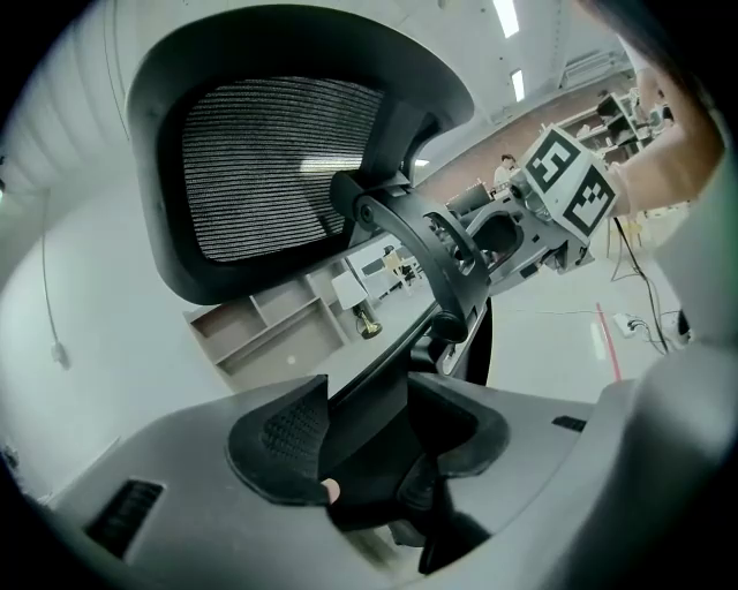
Q: please estimate depth for the spot at pixel [522, 211]
A) 15.1cm
B) 30.1cm
A: A
Q: please estimate depth for the spot at pixel [370, 322]
A) 147.2cm
B) 213.4cm
C) 101.5cm
A: C
Q: please estimate depth for the spot at pixel [462, 203]
A) 210.6cm
B) 448.7cm
A: A
Q: please estimate depth for the spot at pixel [233, 337]
A) 261.0cm
B) 72.1cm
C) 137.2cm
D) 37.9cm
A: B
Q: please estimate depth for the spot at pixel [437, 169]
A) 955.9cm
B) 444.7cm
A: B
Q: please estimate depth for the spot at pixel [265, 378]
A) 24.7cm
B) 77.9cm
C) 43.9cm
A: B
Q: Quick one: depth of the spot at pixel [459, 175]?
A) 414.6cm
B) 634.4cm
C) 271.0cm
A: A
